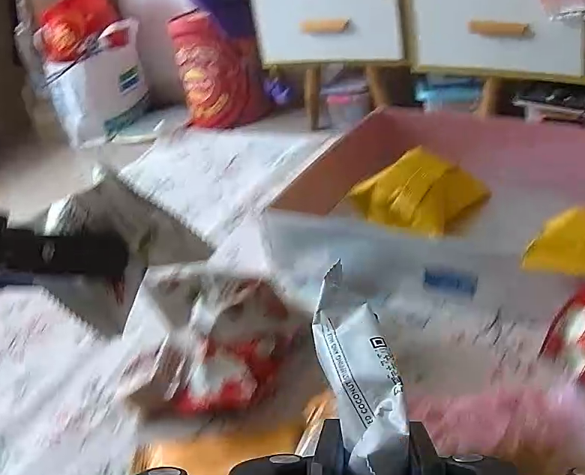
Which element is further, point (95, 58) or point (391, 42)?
point (95, 58)

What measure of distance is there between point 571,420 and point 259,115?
145.1cm

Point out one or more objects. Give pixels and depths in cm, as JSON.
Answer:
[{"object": "crumpled red-and-white bag", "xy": [217, 356], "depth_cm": 28.1}, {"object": "silver-grey snack packet", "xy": [367, 371], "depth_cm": 12.8}, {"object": "yellow packs", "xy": [419, 195], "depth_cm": 35.1}, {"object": "orange packet", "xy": [217, 443], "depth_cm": 26.1}]

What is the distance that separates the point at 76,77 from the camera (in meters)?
1.651

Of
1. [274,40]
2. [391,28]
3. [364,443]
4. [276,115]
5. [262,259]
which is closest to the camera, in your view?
[364,443]

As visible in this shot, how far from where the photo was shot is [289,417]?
0.273 meters

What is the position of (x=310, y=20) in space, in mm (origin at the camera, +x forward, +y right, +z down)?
(1241, 28, -510)

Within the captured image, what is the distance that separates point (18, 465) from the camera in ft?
0.916

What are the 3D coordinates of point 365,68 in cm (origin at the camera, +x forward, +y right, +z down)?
(128.0, 16.4, -40.5)

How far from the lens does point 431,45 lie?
113.9cm

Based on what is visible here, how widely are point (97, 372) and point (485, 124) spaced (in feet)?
1.161

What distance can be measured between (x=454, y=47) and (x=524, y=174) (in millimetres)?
783

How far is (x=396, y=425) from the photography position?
11.5 cm

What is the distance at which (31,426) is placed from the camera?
1.005 ft

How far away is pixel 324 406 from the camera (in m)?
0.254

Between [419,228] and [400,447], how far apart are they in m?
0.242

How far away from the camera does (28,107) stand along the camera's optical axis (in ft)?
6.562

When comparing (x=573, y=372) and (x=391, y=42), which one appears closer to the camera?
(x=573, y=372)
